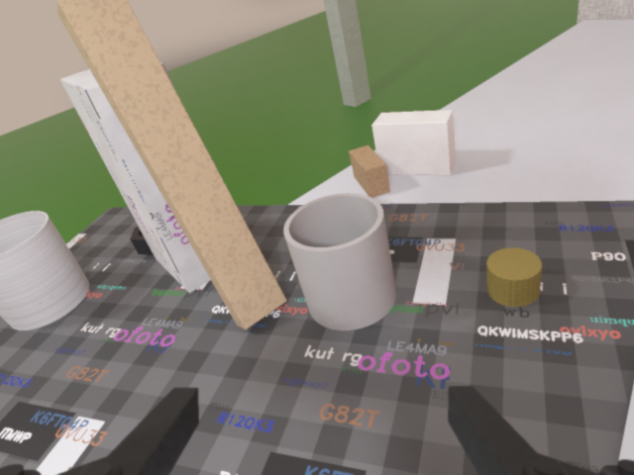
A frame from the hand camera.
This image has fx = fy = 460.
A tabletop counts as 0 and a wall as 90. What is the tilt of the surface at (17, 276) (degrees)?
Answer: Approximately 89°
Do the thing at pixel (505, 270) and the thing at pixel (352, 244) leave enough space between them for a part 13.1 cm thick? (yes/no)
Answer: No
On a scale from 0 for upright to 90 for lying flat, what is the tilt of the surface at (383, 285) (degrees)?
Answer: Approximately 0°
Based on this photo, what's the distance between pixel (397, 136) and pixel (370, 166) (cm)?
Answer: Approximately 5.0 cm
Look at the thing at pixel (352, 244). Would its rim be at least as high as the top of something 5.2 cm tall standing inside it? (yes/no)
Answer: Yes
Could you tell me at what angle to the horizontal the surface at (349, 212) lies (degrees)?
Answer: Approximately 90°
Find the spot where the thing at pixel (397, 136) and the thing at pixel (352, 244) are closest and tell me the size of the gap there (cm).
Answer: Approximately 16.1 cm
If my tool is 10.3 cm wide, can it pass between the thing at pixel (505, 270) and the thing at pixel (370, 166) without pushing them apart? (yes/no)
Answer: Yes
